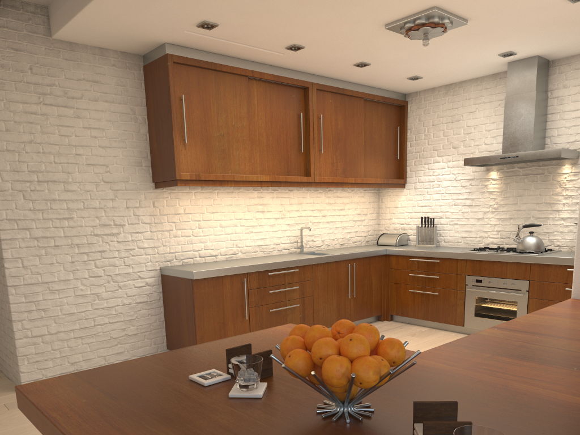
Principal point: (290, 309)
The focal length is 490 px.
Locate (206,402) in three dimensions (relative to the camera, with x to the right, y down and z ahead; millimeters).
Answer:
(-225, 251, 1327)

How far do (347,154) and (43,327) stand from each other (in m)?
3.69

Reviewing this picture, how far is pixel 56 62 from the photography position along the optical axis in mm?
3967

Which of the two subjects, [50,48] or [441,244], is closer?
[50,48]

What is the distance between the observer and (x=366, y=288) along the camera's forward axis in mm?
5947

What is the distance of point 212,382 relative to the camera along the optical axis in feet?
4.80

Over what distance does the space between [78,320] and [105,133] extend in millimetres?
1649

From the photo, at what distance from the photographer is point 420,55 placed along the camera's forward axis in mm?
4671

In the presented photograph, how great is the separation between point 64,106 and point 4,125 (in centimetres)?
49

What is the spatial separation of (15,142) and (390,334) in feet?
13.3

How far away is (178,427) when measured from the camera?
1181 millimetres

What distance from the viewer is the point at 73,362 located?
4357mm

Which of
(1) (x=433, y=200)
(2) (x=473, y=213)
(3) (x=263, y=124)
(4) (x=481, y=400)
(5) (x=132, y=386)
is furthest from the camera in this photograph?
(1) (x=433, y=200)

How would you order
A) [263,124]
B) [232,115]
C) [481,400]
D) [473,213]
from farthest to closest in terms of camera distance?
1. [473,213]
2. [263,124]
3. [232,115]
4. [481,400]

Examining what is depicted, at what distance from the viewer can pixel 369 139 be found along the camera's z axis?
5.97m

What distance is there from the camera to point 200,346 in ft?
6.20

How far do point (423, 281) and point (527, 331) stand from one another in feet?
12.7

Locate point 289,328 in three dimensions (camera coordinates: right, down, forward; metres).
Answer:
(0.00, 0.08, 2.14)

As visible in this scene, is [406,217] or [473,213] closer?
[473,213]

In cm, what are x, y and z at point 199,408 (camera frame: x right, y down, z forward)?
(-24, 26, 129)

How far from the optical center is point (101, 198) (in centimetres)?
433

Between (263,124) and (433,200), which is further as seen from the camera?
(433,200)

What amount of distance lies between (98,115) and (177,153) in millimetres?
739
